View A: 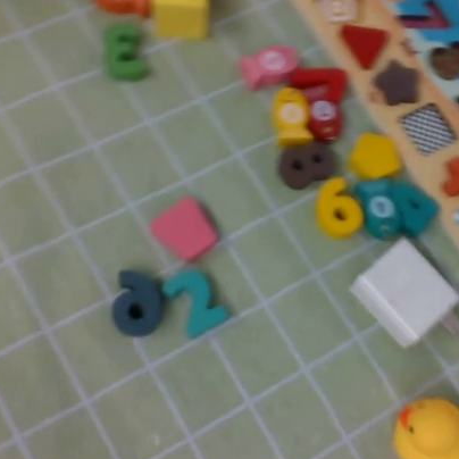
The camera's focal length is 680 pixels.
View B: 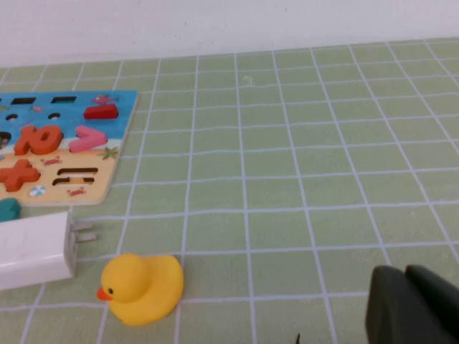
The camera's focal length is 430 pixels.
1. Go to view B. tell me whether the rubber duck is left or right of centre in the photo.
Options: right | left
left
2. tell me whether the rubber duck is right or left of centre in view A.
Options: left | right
right
